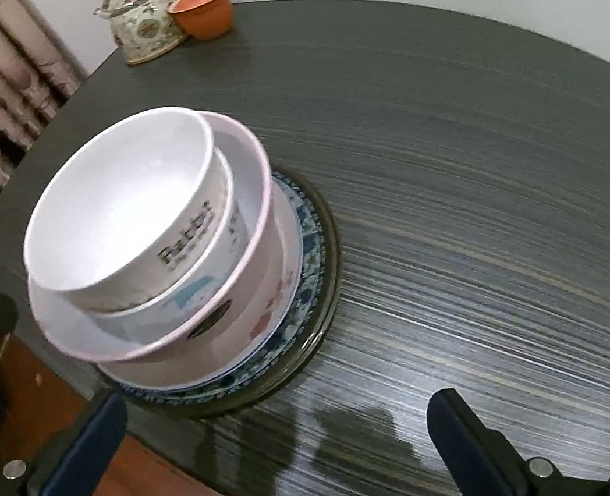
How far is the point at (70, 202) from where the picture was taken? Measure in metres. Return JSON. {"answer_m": 0.168}
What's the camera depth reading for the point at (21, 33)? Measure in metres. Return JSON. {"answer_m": 0.561}
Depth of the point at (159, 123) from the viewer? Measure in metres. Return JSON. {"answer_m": 0.173}
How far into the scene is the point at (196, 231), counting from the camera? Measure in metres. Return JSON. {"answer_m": 0.135}
